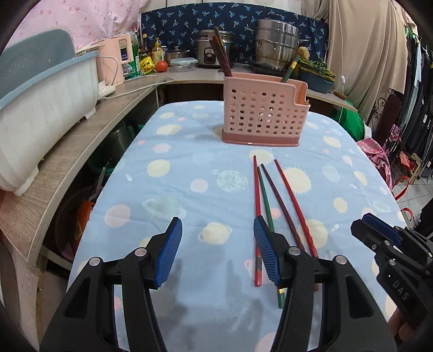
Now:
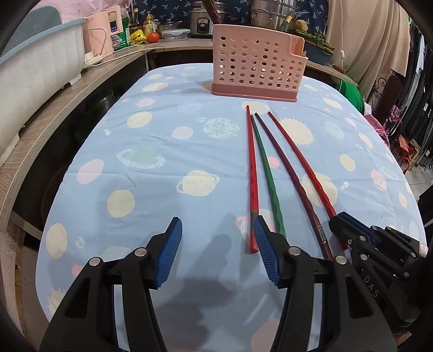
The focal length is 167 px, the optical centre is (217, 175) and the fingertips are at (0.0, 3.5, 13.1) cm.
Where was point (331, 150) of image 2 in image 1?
[326, 195]
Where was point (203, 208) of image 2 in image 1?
[219, 253]
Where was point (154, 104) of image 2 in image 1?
[170, 152]
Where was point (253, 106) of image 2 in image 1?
[260, 156]
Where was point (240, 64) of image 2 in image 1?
[248, 115]
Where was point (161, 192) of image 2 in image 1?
[185, 240]
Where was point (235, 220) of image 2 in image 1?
[244, 263]
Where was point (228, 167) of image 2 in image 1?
[238, 219]
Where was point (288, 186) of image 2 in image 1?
[287, 234]
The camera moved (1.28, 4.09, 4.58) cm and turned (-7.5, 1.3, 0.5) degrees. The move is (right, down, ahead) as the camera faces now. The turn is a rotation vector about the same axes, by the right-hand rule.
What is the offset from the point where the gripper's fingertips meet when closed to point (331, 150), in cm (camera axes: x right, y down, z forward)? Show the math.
In image 1: (326, 195)
Lens distortion: too large to triangulate
Estimated depth: about 21.8 cm
Right of the camera: about 18.3 cm
Down from the camera: about -4.0 cm
Offset = (right, down, depth) - fingertips = (18.3, -4.0, 21.8) - (0.0, 3.5, 13.1) = (18.3, -7.5, 8.7) cm
Would closing now pinch that exact spot? no
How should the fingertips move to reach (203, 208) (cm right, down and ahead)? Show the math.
In image 1: (219, 253)
Lens distortion: too large to triangulate
Estimated depth: about 15.9 cm
Right of the camera = (x - centre x) * depth / focal length = (203 - 217) * 15.9 / 167 = -1.3 cm
Down from the camera = (y - centre y) * depth / focal length = (208 - 175) * 15.9 / 167 = 3.1 cm
Offset = (right, down, depth) - fingertips = (-1.3, 3.1, 15.9) - (0.0, 3.5, 13.1) = (-1.3, -0.4, 2.8) cm
Would closing now pinch that exact spot? no
